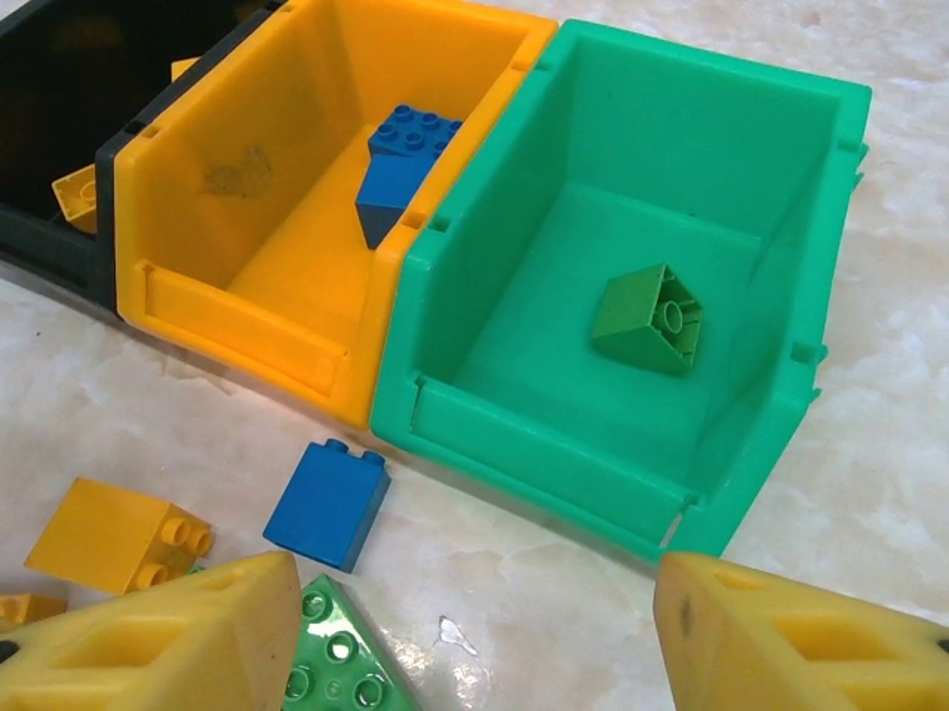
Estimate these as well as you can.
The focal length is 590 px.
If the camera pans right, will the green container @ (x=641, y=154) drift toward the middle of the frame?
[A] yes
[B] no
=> A
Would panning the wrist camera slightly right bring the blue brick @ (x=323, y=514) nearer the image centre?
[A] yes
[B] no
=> B
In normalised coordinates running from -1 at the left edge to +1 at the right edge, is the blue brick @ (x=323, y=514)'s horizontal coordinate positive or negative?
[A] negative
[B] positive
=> A
